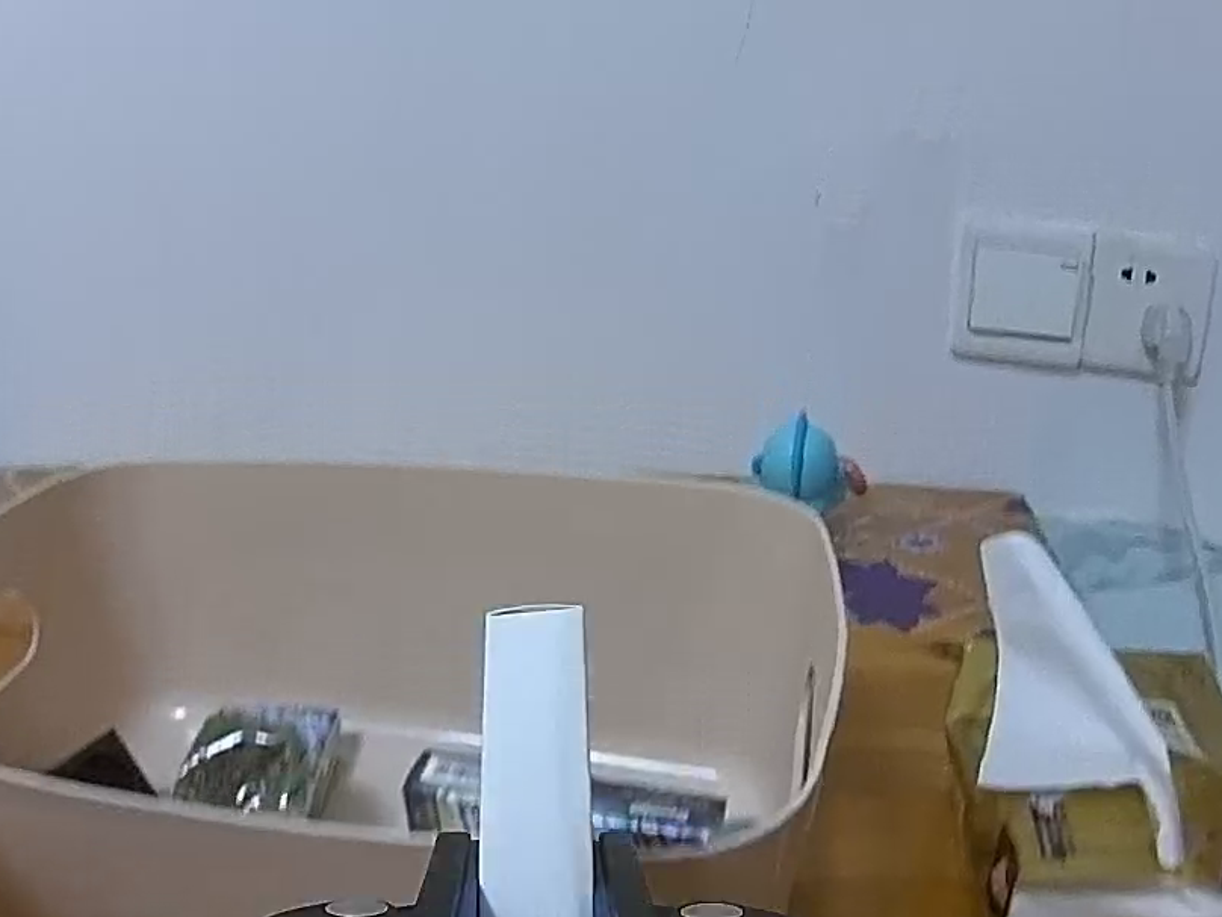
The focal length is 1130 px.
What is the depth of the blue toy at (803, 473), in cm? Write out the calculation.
True size ≈ 5.5 cm
Edges: (772, 433), (832, 509)
Size in pixels = √((832 - 772)² + (509 - 433)²) = 97 px
Distance = focal length × true size / size in pixels = 1130 × 5.5 / 97 = 64.1 cm
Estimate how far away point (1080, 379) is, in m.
0.65
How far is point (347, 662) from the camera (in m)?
0.45
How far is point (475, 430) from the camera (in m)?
0.72
